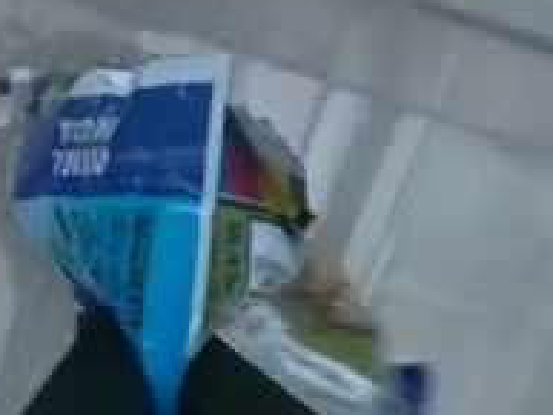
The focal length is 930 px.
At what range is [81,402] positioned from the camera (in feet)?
0.247

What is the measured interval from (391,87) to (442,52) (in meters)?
0.013

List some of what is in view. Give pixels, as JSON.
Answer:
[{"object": "blue wrapper", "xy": [138, 204]}]

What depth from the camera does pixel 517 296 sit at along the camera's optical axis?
0.231m

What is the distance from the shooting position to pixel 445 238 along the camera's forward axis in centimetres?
22.6

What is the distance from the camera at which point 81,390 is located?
7.7 centimetres

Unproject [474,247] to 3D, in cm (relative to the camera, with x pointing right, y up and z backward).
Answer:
(4.3, -0.9, -22.8)

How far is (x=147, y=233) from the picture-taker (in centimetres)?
9.8

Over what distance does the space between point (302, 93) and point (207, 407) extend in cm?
14.3

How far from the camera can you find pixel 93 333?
0.091 m

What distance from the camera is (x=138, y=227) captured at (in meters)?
0.099

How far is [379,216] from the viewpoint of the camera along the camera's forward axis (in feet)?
0.727

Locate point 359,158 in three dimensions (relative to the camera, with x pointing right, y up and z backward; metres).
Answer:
(0.017, 0.011, -0.219)
